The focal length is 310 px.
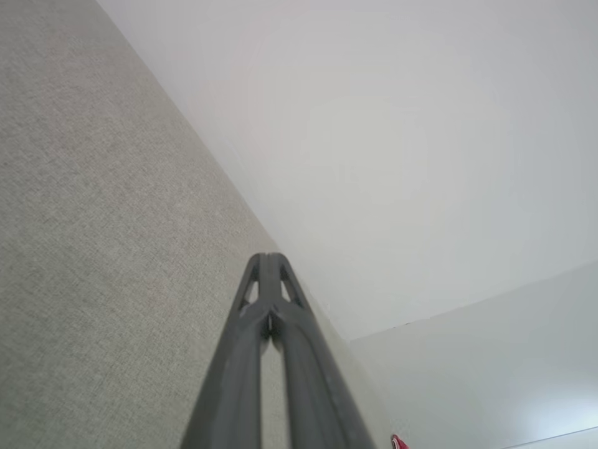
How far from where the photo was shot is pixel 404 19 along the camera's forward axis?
0.453 metres

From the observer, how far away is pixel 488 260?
0.727 metres

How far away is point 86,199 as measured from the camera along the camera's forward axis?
0.185 metres

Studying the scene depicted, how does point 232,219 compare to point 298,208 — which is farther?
point 298,208

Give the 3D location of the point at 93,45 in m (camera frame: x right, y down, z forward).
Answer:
(-0.199, -0.174, 0.270)

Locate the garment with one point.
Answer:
[398,443]

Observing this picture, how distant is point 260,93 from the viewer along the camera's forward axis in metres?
0.525

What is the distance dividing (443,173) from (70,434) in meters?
0.634

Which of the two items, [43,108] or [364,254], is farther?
[364,254]

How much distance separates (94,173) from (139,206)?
0.039 m

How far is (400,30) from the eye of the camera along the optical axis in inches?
18.17

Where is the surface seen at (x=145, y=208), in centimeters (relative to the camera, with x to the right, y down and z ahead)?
(-12.1, -1.3, 23.0)

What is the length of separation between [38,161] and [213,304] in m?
0.161

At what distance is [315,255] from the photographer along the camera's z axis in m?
0.723

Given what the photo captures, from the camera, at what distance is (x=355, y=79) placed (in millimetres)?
511

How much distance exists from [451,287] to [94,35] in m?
0.822

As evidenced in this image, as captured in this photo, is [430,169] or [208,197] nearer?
[208,197]

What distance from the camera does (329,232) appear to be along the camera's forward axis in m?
0.686
